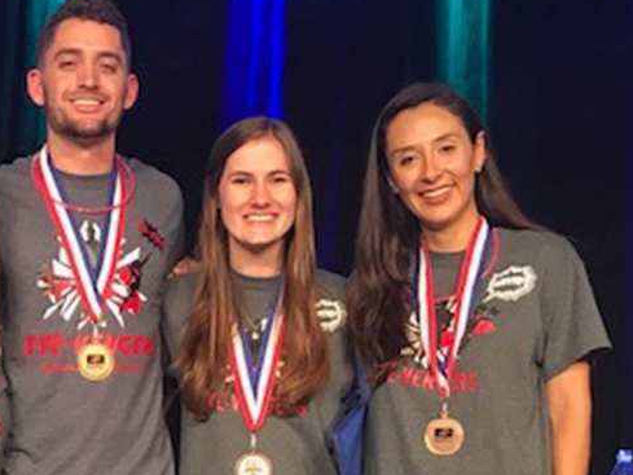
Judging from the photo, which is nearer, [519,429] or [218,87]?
[519,429]

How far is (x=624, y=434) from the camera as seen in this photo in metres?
5.38

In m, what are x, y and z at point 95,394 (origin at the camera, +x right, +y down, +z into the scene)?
(-0.49, 0.35, 3.57)

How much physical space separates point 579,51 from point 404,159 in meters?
1.83

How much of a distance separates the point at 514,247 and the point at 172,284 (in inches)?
31.7

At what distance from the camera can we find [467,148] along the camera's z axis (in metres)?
3.75

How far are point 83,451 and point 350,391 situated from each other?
63 cm

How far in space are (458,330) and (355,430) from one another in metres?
0.33

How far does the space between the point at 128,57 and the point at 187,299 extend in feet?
2.06

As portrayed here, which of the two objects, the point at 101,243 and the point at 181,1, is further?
the point at 181,1

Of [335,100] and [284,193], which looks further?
[335,100]

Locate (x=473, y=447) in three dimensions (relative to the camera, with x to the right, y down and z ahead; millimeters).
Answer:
(342, 460, 3578)

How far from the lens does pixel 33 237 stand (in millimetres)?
3726

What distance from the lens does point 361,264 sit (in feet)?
12.6

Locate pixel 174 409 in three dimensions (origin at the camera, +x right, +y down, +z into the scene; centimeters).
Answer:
(-37, 45, 420)

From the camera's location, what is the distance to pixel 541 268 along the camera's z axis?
368 centimetres

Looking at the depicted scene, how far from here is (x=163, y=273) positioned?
3.85m

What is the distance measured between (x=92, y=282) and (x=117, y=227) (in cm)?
19

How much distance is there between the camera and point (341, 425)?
12.1 ft

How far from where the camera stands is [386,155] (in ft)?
12.5

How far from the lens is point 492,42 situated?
5.39m
